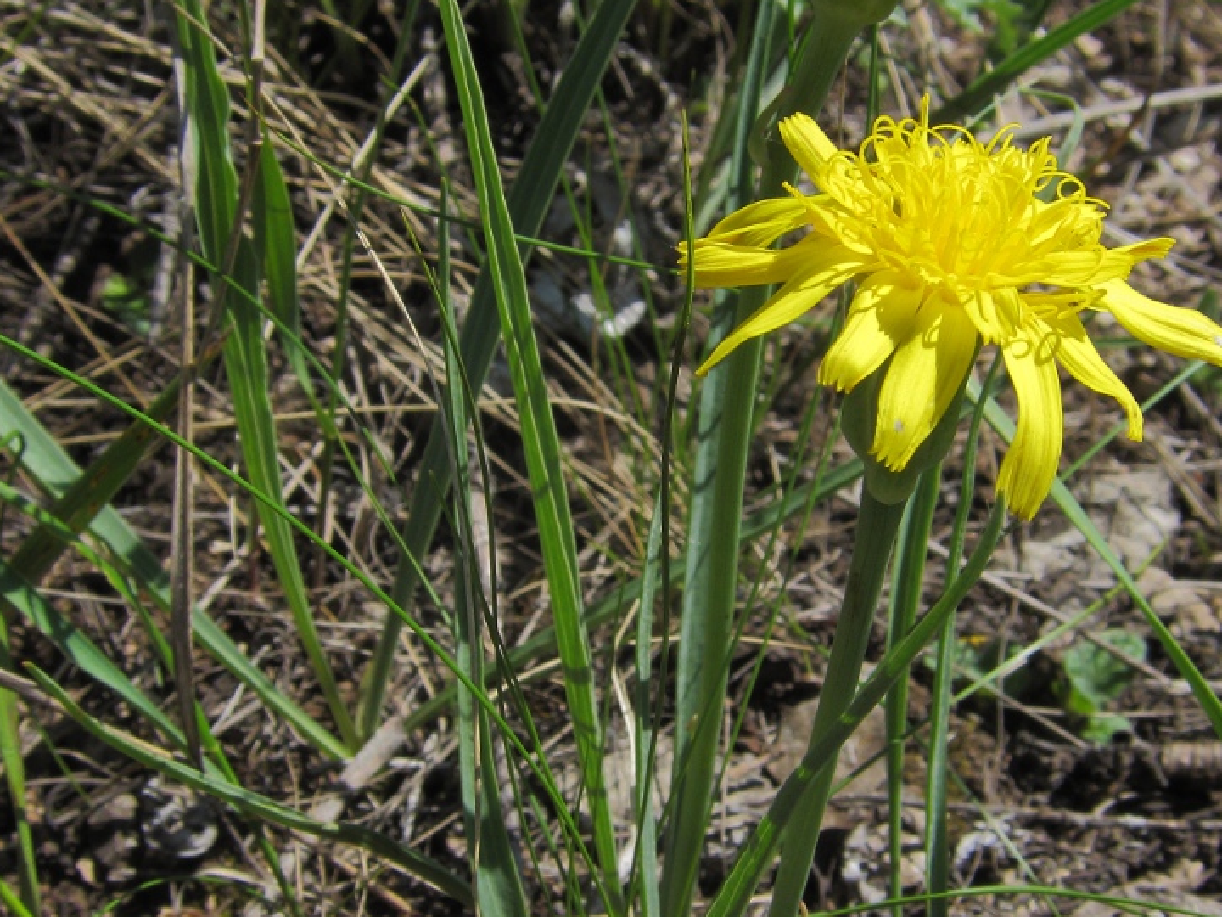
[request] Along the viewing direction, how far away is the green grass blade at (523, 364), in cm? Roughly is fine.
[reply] 16
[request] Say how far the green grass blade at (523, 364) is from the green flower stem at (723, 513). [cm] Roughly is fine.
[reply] 2
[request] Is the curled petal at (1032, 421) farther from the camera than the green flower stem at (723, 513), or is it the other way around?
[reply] green flower stem
